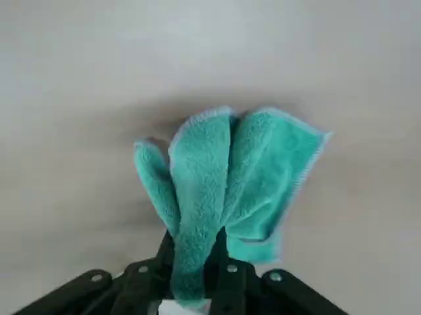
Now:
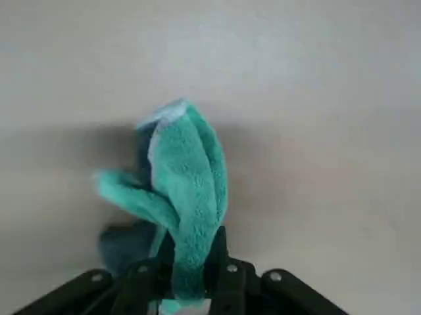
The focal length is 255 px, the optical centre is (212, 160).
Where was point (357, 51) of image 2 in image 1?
out of view
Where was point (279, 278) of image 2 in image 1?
on the gripper
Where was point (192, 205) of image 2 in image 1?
moved
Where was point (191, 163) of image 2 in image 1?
moved
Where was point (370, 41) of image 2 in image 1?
out of view
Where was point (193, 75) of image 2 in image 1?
out of view
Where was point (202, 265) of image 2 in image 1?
moved
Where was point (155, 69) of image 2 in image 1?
out of view
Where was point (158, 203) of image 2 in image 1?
moved
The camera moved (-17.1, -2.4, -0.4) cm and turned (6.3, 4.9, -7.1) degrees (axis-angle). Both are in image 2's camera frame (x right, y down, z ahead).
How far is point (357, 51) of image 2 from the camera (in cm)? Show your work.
In image 1: out of view, so can't triangulate
Depth by eye ≈ 18.0 cm
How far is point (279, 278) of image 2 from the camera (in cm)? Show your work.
In image 1: it moves with the camera, so can't triangulate
Depth by eye ≈ 9.5 cm
